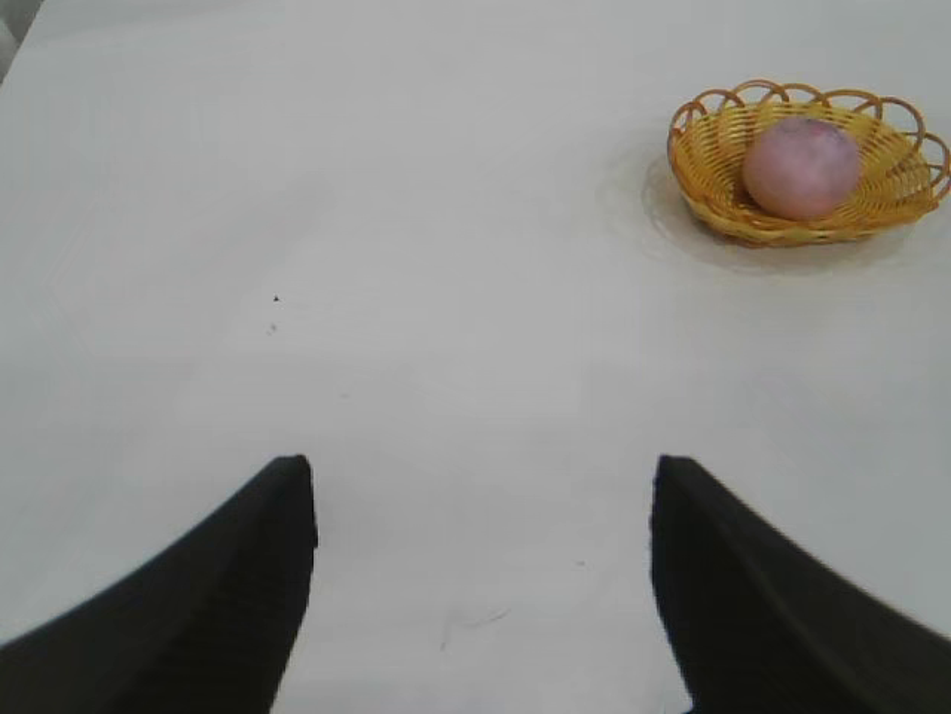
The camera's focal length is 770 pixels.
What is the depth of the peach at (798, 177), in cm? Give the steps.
True span ≈ 5.3 cm
Opposite edges: (792, 219), (809, 118)
Span in pixels = sqrt((809 - 792)^2 + (219 - 118)^2) = 102 px
Depth = focal length * true span / span in pixels = 770 * 5.3 / 102 = 40.0 cm
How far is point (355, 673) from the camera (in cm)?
27.0
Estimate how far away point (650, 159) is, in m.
0.445
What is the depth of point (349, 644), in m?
0.276
